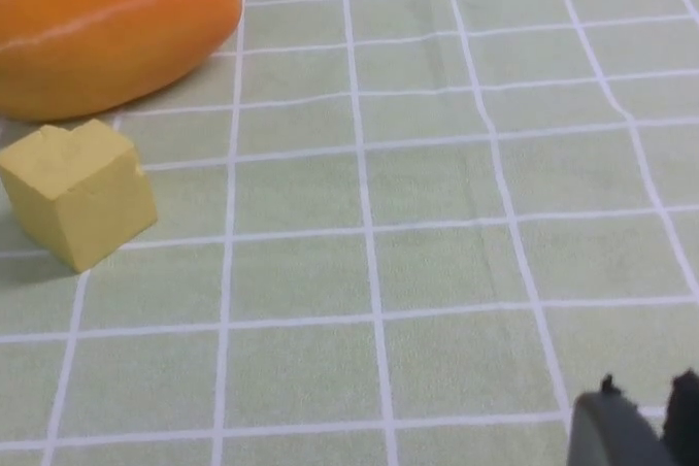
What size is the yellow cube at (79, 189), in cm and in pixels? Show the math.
Physical size ≈ 4.9 cm
Opposite edges: (44, 127), (114, 251)
Size in the image = sqrt((114 - 44)^2 + (251 - 127)^2) = 142 px
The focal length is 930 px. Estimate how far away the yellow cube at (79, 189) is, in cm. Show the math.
Distance = focal length * physical size / size in the image = 930 * 4.9 / 142 = 32.1 cm
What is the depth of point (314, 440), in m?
0.263
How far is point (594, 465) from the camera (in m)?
0.097
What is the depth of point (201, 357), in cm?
28.9
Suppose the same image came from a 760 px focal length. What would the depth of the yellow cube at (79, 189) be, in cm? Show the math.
Distance = focal length * physical size / size in the image = 760 * 4.9 / 142 = 26.2 cm
